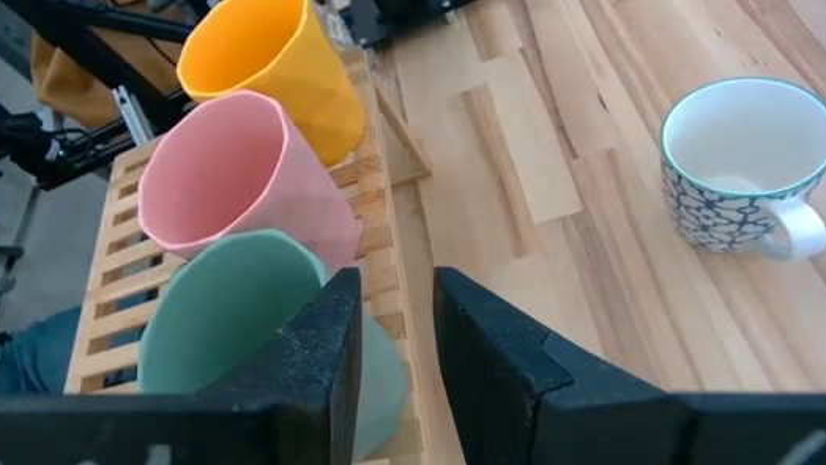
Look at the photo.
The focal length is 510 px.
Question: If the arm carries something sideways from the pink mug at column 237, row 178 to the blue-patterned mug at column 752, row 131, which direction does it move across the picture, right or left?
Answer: right

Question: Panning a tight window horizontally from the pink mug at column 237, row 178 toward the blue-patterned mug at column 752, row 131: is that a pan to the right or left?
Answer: right

